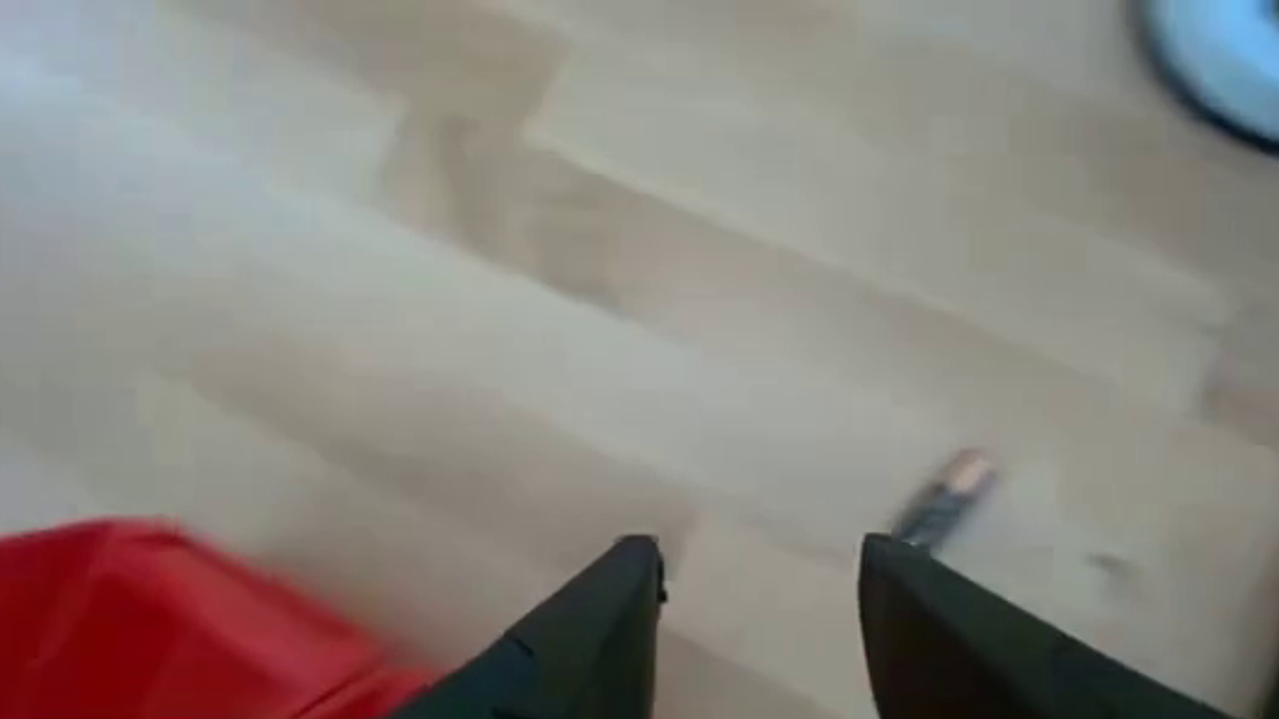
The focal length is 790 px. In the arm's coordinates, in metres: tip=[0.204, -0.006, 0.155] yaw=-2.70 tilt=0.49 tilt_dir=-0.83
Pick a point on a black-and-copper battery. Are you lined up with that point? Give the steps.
Black-and-copper battery: pixel (943, 504)
Spot straight below the gripper: (801, 539)
Gap right in the image ≈ 0.048 m
Gap up in the image ≈ 0.012 m
Image right, in the arm's axes = (cos(yaw), sin(yaw)) = (cos(-2.70), sin(-2.70)) = (-0.904, -0.427)
Image up, in the arm's axes = (-sin(yaw), cos(yaw)) = (0.427, -0.904)
Move = gap right * image right + gap up * image up = 0.048 * (-0.904, -0.427) + 0.012 * (0.427, -0.904) = (-0.038, -0.031) m
New position = tip + move = (0.204, -0.006) + (-0.038, -0.031) = (0.166, -0.037) m
Length of the move = sqrt((-0.038)^2 + (-0.031)^2) = 0.049 m
Lined up (within 0.02 m)? 0.049 >= 0.02, so no
